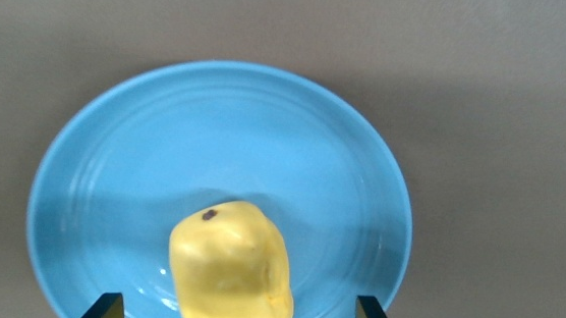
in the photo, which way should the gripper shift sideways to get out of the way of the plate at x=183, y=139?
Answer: Right.
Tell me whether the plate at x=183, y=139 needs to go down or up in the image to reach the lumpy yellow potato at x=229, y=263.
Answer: Down.
